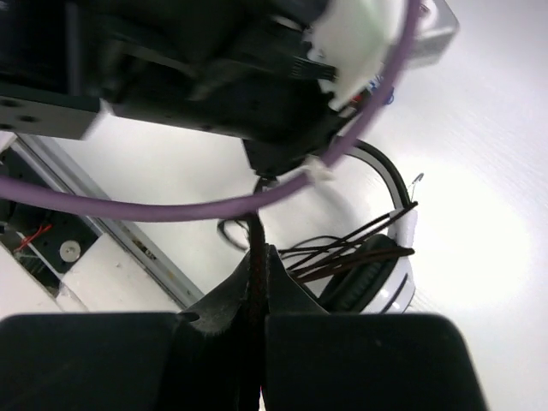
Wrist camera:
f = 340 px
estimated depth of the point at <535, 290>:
39.7 cm
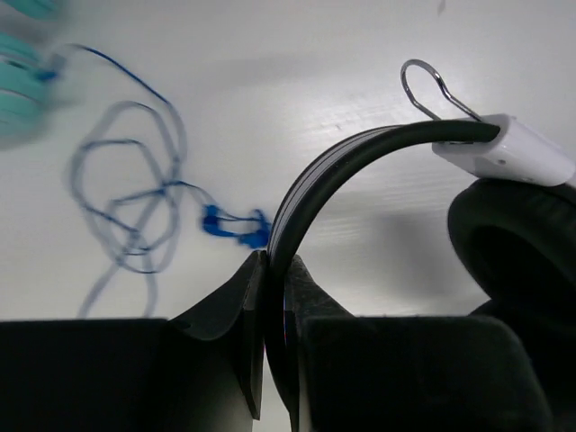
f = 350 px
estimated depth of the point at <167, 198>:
28.8 cm
